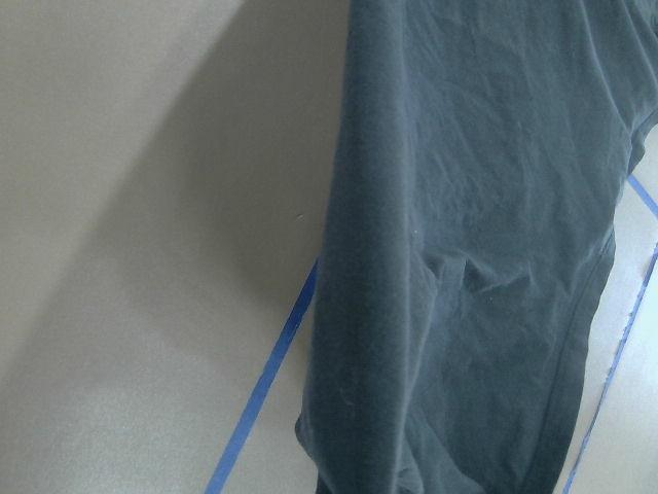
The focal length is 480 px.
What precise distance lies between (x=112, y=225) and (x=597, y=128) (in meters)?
0.40

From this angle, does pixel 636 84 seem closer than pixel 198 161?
No

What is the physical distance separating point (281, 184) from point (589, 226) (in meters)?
0.30

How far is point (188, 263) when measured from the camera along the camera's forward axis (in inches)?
9.89

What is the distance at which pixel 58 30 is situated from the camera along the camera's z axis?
0.21 metres

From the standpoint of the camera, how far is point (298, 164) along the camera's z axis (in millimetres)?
272

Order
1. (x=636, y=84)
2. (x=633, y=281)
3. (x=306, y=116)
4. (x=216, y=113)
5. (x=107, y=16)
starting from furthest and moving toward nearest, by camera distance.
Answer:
1. (x=633, y=281)
2. (x=636, y=84)
3. (x=306, y=116)
4. (x=216, y=113)
5. (x=107, y=16)

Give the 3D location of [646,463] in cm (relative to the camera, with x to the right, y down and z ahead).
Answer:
(39.1, 26.4, 58.6)

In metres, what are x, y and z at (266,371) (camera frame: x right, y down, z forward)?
(-0.037, 0.072, 0.285)

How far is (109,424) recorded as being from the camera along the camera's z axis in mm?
242

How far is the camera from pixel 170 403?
0.843ft

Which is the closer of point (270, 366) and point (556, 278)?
point (270, 366)

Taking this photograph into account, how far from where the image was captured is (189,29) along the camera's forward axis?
235 mm

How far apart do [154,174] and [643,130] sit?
449 mm

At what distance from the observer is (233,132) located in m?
0.25

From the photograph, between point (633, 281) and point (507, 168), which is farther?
point (633, 281)

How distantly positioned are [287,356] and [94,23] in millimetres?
200

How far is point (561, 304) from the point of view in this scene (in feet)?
1.34

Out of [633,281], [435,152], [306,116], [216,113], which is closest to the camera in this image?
[216,113]

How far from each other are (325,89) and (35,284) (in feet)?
0.59

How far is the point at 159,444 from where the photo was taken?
25.7 cm

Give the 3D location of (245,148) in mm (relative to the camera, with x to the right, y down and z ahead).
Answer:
(-45, -54, 256)

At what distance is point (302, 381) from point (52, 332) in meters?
0.14
